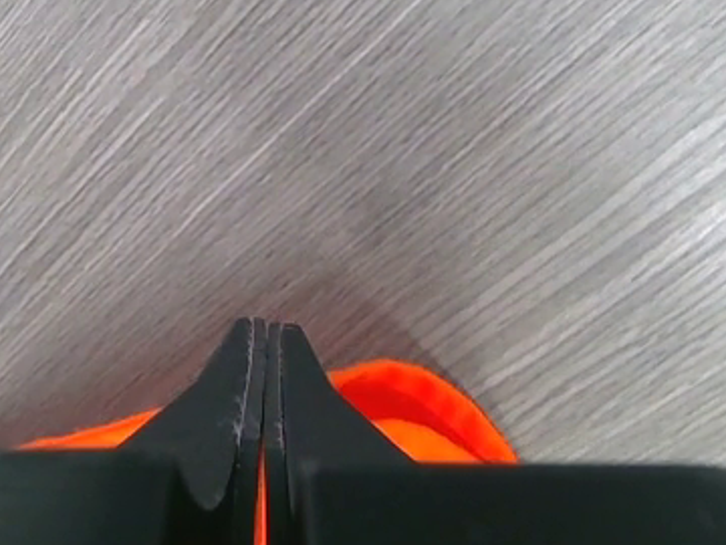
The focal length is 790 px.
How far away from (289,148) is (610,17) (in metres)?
0.09

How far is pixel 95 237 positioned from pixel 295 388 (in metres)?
0.16

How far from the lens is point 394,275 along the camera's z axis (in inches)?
8.70

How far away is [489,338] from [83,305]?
0.415 feet

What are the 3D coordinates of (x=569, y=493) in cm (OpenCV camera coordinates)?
(0.9, 1.0, 3.6)

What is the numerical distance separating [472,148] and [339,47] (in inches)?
1.79

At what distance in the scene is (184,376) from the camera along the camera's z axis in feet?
0.79

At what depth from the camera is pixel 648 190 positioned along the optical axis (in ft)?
0.67

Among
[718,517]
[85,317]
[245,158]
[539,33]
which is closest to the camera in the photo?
[718,517]

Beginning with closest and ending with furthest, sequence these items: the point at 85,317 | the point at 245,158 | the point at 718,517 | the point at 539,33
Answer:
the point at 718,517
the point at 539,33
the point at 245,158
the point at 85,317

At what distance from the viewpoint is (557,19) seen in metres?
0.20

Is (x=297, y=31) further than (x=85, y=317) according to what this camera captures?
No

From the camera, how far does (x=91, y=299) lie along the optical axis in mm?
245

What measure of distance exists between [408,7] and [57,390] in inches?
6.44

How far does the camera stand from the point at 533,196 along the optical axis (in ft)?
0.69

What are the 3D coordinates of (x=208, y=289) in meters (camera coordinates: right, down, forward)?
(-0.047, 0.005, 0.235)

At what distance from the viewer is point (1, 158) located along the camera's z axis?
24.5 centimetres

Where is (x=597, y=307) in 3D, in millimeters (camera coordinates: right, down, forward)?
(60, 9, 210)

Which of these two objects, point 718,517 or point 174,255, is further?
point 174,255

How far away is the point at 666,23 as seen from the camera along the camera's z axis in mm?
196

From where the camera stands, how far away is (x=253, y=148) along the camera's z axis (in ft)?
0.74

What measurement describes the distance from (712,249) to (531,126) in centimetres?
5.3

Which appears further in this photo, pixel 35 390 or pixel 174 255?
pixel 35 390
